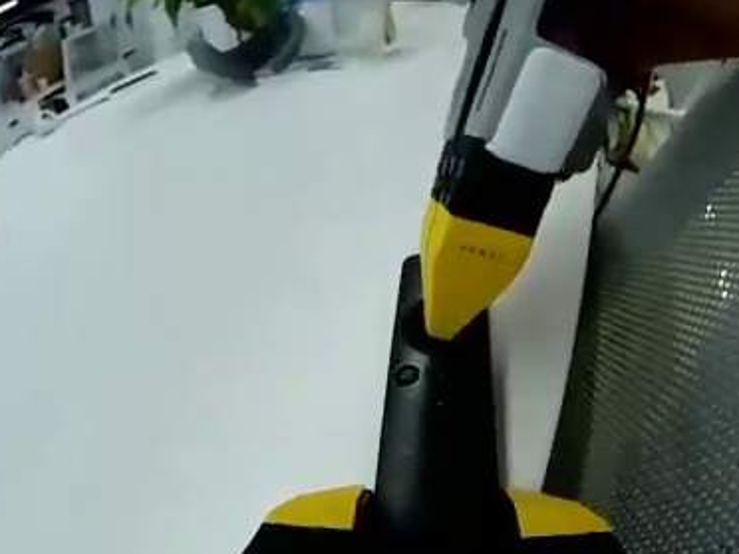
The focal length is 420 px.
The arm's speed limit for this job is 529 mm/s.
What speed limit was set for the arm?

The arm's speed limit is 529 mm/s.

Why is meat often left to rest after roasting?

Resting lets the juices settle back through the meat so fewer run out when it is cut.

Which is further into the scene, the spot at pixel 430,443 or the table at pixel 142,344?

table

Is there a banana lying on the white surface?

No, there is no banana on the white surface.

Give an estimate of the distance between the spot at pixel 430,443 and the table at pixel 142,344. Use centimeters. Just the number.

15.8

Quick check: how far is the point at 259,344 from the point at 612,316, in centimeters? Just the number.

16.1

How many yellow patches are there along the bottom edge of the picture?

Two.

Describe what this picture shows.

A long black object is held upright near a yellow-tipped grey and black device, above a white tabletop with a potted plant in the background and a grey mesh surface on the right.

